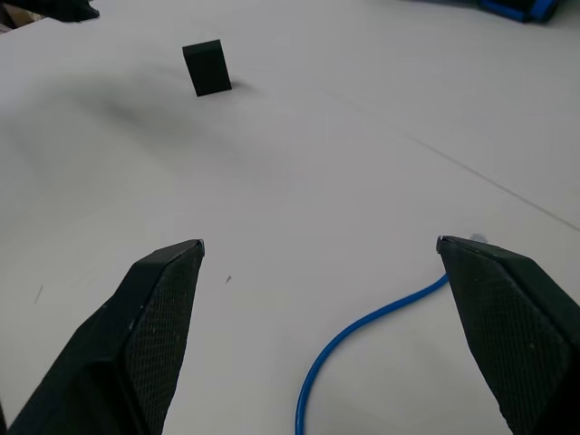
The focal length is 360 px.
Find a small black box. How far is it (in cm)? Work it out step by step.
Position in the image: (204, 58)
Edge pixels: (201, 44), (213, 92)
Size in the image = sqrt((213 - 201)^2 + (92 - 44)^2) = 49 px
Actual size: about 5.3 cm
Depth = focal length * actual size / size in the image = 360 * 5.3 / 49 = 38.9 cm
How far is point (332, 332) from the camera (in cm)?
20.8
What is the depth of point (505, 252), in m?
0.080
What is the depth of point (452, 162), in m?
0.305
